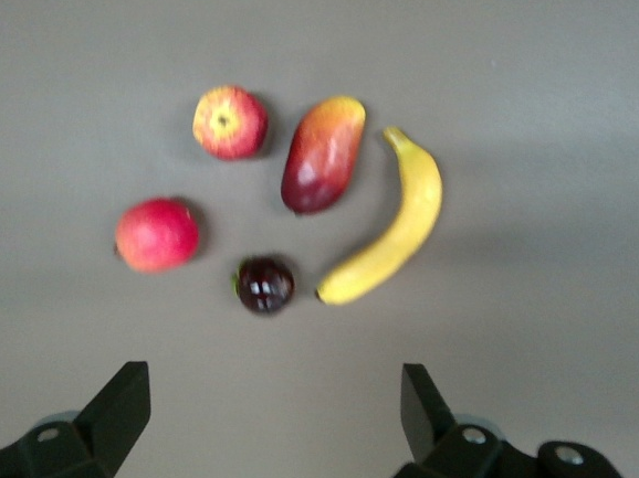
Question: To bring the small dark round fruit at column 262, row 279 into the middle of the view after focusing on the banana, should I tell the operator to pan left or right?
1: right
2: left
Answer: 2

Question: Which would be the incorrect pick if the instruction was 'take the one on the left in this view', the banana or the plain pinkish-red round fruit at column 157, row 235?
1: the banana
2: the plain pinkish-red round fruit
Answer: 1

Question: To push the plain pinkish-red round fruit at column 157, row 235 off the nearer of the photo's left and right edges, which side of it do I poke, left or right?
1: right
2: left
Answer: 1

